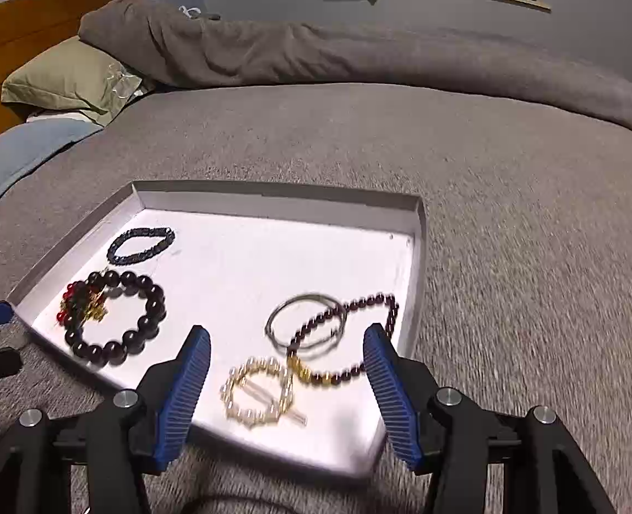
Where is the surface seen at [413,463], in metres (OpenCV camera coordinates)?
(0.023, 0.047, 0.065)

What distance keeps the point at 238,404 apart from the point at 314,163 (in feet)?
0.951

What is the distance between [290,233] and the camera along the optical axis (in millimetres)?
272

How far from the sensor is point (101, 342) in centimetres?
19.9

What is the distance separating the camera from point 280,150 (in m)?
0.421

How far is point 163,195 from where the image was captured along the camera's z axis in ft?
1.024

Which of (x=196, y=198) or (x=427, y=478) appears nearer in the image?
(x=427, y=478)

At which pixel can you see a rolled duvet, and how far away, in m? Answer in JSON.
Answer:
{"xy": [343, 49], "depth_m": 0.662}

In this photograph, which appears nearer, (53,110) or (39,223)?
(39,223)

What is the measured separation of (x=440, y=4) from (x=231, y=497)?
2289mm

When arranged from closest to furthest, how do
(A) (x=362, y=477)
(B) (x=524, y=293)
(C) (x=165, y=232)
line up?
(A) (x=362, y=477) → (B) (x=524, y=293) → (C) (x=165, y=232)

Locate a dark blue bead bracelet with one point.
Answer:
(140, 244)

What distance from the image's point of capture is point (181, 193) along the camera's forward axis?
0.303 meters

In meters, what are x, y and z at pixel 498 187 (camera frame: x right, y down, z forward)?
(0.188, -0.069, 0.307)

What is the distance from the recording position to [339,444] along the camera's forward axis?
5.69 inches

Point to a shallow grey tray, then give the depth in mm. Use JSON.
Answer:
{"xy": [283, 200], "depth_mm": 274}

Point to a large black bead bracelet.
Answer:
(118, 316)

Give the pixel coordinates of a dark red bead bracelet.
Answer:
(346,338)

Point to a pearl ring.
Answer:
[258, 393]

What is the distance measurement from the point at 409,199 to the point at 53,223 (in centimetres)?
41.3

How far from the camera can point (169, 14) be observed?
0.727 metres

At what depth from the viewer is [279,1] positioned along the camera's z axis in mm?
1702

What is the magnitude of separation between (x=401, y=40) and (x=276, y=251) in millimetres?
661
